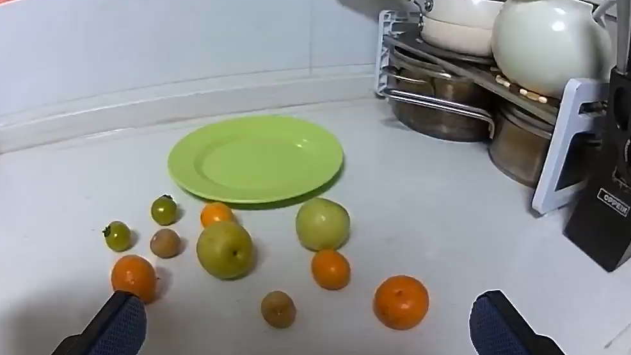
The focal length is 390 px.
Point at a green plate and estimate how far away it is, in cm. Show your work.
Position in the image: (247, 160)
Edges: (168, 165), (342, 154)
Size in the image = sqrt((342 - 168)**2 + (165 - 154)**2) = 174 px
True size ~ 21.5 cm
Depth = focal length * true size / size in the image = 390 * 21.5 / 174 = 48.2 cm
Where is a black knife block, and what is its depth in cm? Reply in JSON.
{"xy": [624, 207], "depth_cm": 30.1}
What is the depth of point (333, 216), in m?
0.34
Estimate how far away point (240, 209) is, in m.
0.42
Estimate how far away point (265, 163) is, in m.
0.49
